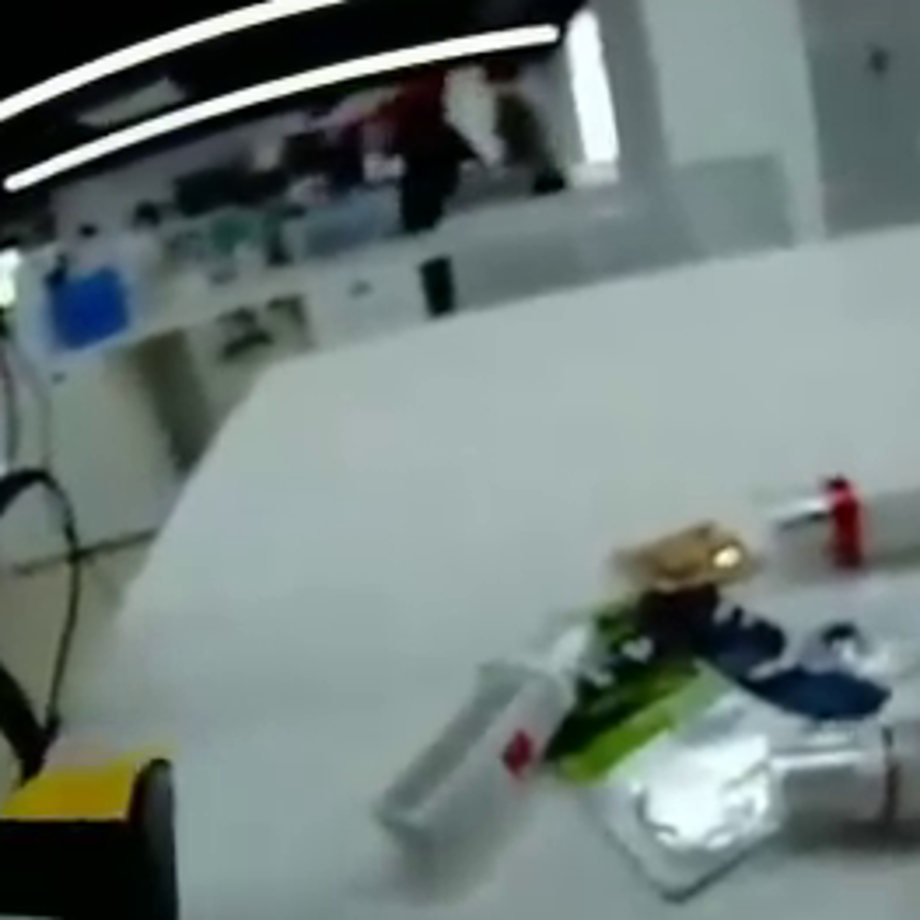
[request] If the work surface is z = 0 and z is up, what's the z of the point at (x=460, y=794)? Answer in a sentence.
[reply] It's 2.4 cm up.
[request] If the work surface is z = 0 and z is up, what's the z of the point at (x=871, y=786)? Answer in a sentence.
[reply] Its height is 2.4 cm.
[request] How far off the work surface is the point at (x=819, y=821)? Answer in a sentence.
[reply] Its height is 0.0 cm.
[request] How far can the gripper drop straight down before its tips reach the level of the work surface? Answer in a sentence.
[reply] The drop is 12.1 cm.
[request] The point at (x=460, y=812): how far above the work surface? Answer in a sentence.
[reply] It's 1.8 cm up.
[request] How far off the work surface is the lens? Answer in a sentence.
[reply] It's 21.3 cm up.
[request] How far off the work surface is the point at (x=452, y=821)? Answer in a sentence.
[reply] Its height is 1.8 cm.
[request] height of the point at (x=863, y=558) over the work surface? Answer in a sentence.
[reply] Its height is 0.0 cm.
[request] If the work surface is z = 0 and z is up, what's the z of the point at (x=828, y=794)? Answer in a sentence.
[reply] Its height is 2.1 cm.
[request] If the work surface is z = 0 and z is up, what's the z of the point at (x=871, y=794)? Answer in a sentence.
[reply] Its height is 2.2 cm.
